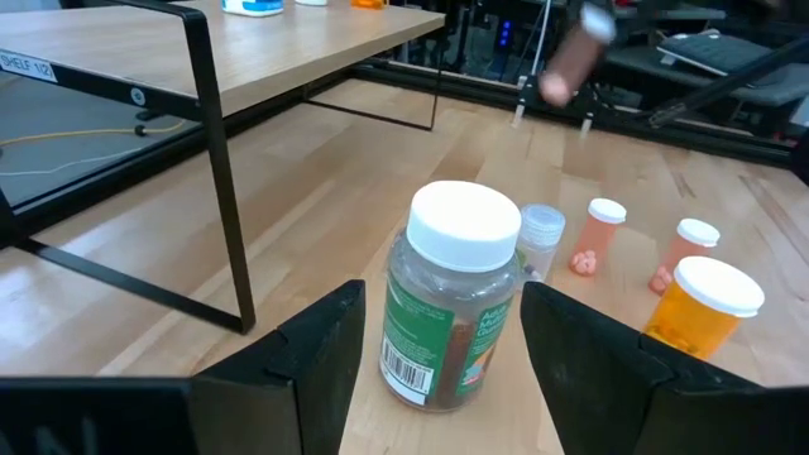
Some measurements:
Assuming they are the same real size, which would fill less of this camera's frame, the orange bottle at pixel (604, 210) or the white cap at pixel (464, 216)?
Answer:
the orange bottle
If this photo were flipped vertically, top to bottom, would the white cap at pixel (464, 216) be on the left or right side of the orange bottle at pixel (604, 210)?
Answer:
left
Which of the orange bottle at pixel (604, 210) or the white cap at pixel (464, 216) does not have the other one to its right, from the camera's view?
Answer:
the orange bottle
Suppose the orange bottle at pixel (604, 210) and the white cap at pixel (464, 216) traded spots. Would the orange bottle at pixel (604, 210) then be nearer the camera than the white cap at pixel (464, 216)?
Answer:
yes
